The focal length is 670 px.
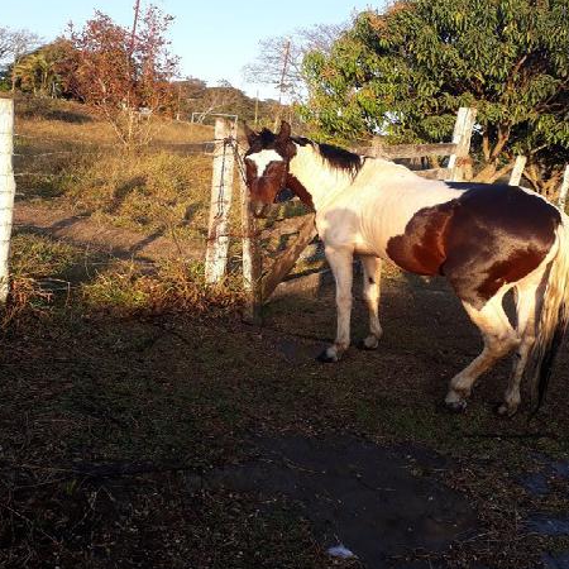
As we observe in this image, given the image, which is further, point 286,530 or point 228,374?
point 228,374

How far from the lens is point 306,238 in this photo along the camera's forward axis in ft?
20.9

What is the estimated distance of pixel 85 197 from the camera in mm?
11249

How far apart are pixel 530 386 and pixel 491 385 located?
0.65 m

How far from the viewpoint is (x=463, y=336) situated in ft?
21.5

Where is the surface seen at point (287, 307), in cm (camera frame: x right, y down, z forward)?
(3, 24, 699)

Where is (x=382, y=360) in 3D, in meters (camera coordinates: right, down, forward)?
(0.83, 0.64, 5.71)

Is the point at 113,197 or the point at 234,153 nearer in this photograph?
the point at 234,153

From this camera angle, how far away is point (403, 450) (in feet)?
13.6

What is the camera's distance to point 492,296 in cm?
483

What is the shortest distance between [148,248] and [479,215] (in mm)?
5099

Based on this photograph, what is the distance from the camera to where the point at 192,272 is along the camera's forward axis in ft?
21.9

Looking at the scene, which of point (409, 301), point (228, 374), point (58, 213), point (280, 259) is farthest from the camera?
point (58, 213)

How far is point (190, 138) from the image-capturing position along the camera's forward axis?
2676 cm

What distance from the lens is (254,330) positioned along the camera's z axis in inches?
240

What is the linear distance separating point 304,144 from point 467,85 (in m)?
9.07

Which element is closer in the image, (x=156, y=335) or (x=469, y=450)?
(x=469, y=450)

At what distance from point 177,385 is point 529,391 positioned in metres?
2.48

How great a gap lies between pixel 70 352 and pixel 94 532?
216 cm

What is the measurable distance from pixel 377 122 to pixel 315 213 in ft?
27.3

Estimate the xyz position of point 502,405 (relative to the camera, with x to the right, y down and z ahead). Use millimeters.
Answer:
(1553, 858, 4837)

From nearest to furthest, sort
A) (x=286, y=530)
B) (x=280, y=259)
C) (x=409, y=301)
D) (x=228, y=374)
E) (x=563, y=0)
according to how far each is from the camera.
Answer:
(x=286, y=530) → (x=228, y=374) → (x=280, y=259) → (x=409, y=301) → (x=563, y=0)

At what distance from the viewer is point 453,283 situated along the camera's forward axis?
4.90 m
